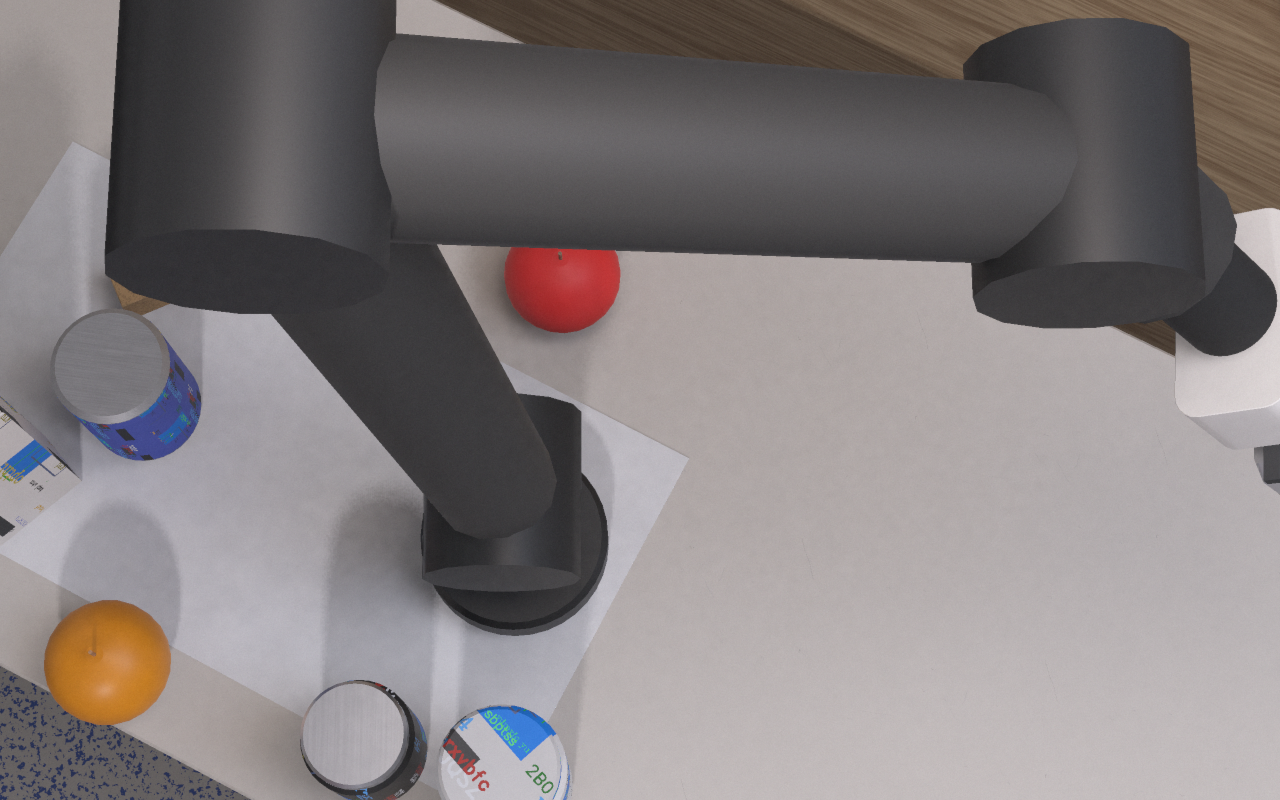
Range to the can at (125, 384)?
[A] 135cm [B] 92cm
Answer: A
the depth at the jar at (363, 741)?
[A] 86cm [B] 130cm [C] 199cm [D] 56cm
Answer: B
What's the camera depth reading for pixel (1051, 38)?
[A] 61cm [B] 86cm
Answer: B
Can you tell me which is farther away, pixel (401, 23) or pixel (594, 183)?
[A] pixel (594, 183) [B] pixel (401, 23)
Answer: B
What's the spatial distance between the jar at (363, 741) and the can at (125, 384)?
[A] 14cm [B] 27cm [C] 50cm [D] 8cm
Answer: B
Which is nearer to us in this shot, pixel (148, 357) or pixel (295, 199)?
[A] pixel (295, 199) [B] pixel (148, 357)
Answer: A
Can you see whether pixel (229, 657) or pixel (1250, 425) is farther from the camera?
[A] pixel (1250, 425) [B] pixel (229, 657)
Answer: B
